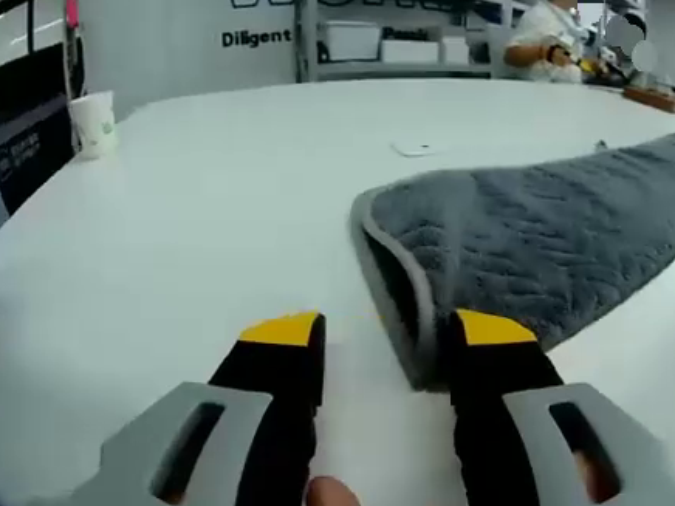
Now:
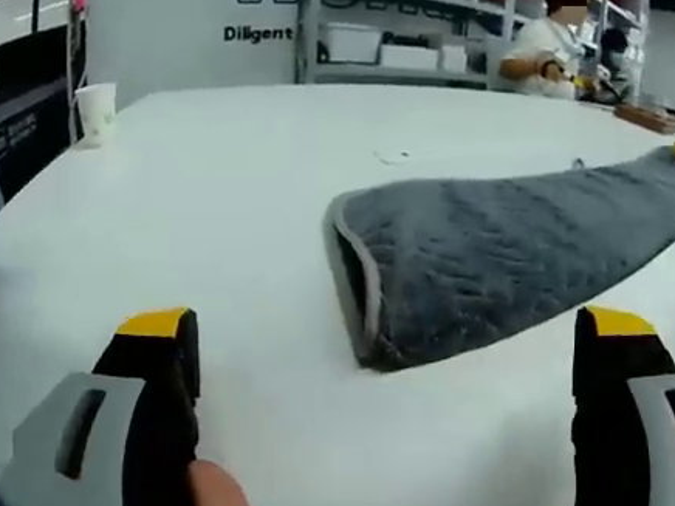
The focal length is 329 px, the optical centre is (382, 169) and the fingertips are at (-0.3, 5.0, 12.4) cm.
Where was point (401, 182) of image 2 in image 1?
[428, 174]
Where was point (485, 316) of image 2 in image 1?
[545, 317]
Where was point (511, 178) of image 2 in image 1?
[540, 165]
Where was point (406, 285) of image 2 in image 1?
[457, 290]
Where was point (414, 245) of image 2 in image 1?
[459, 244]
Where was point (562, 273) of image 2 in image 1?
[615, 262]
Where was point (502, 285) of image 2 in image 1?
[556, 280]
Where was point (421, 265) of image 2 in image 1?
[471, 266]
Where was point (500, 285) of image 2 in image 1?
[555, 281]
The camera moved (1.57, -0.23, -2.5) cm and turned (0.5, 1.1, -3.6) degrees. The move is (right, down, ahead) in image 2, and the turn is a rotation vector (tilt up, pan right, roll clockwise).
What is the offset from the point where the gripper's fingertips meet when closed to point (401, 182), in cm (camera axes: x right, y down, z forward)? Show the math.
In image 1: (428, 174)
Lens distortion: small
With the camera's turn undone = (428, 174) rotated by (-0.5, -1.1, 3.6) degrees = (421, 180)
Parallax in x = 421 - 401 = 20 px
Pixels from centre = 421 - 382 = 39 px
Depth = (focal length * move right - pixels from centre * move ahead) / parallax = (329 * 1.57 - 39 * (-2.5)) / 20 = (516.53 - (-97.5)) / 20 = 614.03 / 20 = 30.7 cm
Right of the camera = (x - centre x) * depth / focal length = (401 - 382) * 30.7 / 329 = 1.8 cm
Down from the camera = (y - centre y) * depth / focal length = (182 - 169) * 30.7 / 329 = 1.2 cm
From the fingertips = (right, down, depth) - fingertips = (1.8, 1.2, 30.7) - (-0.3, 5.0, 12.4) = (2.1, -3.8, 18.3) cm
Between the fingers? no
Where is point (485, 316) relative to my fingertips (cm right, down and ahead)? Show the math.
In image 1: (545, 317)
Lens distortion: too large to triangulate
Depth by eye ~ 15.5 cm
Right of the camera ~ 5.4 cm
Down from the camera ~ 7.7 cm
From the fingertips = (right, down, depth) - fingertips = (5.4, 7.7, 15.5) - (-0.3, 5.0, 12.4) = (5.7, 2.7, 3.1) cm
Between the fingers? no
